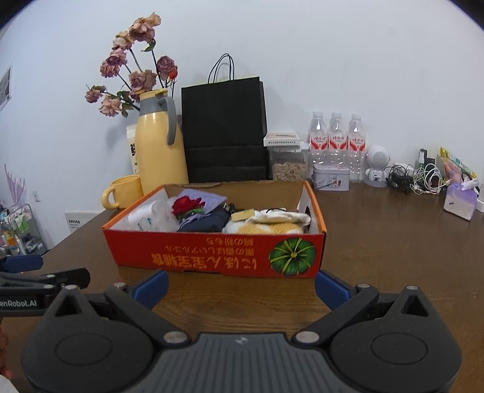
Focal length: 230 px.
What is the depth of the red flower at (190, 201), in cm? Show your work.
Actual size: about 5.2 cm
Edges: (172, 209), (201, 198)
Apparent size = sqrt((201 - 172)^2 + (209 - 198)^2) = 31 px
Depth = focal length * actual size / apparent size = 230 * 5.2 / 31 = 38.6 cm
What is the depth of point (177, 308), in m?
0.251
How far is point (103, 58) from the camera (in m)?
0.654
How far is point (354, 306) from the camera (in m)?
0.070
